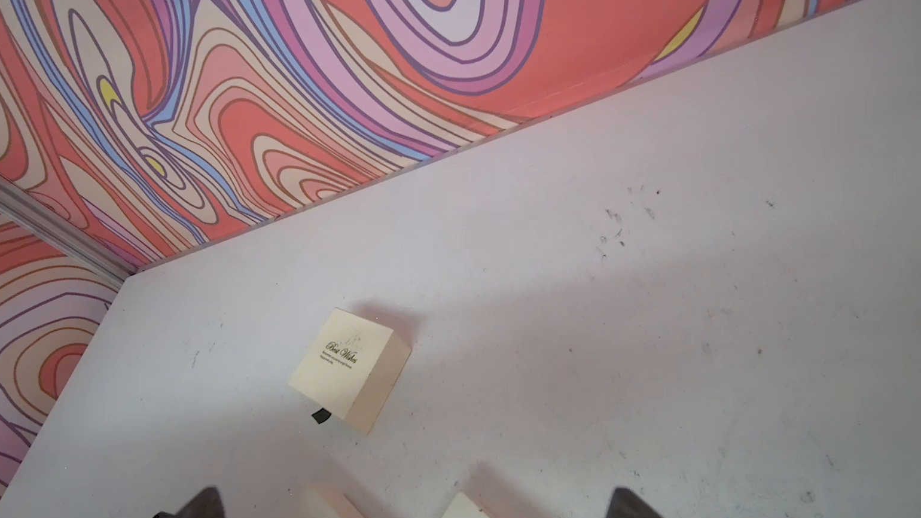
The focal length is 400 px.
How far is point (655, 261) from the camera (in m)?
0.309
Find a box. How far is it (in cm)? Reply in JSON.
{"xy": [347, 373], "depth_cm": 34.2}
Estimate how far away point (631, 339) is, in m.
0.285
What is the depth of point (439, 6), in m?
0.414
